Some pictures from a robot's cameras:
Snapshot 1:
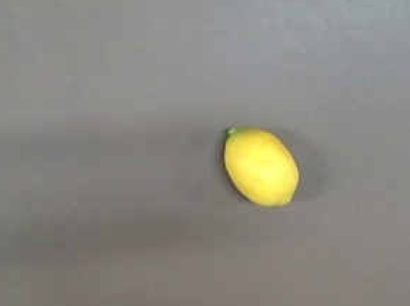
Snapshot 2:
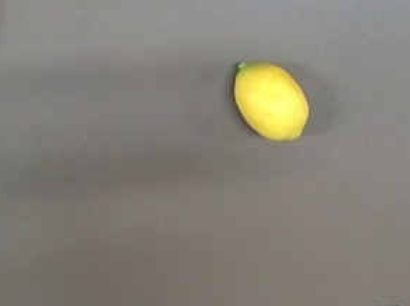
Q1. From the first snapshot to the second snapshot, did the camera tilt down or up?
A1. down

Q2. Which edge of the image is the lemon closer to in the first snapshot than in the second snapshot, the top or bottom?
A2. bottom

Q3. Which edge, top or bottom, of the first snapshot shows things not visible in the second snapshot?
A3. top

